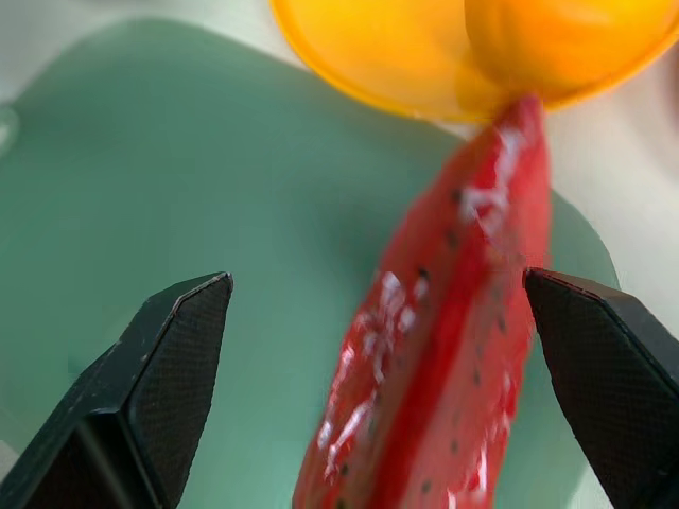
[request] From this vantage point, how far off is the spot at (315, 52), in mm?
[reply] around 204mm
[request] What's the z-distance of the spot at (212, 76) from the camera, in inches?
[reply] around 8in
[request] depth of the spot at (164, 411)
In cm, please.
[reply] around 7cm
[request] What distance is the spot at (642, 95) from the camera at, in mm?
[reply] around 172mm
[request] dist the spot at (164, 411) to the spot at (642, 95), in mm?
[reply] around 209mm
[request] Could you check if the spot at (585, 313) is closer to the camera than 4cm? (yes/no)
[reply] no
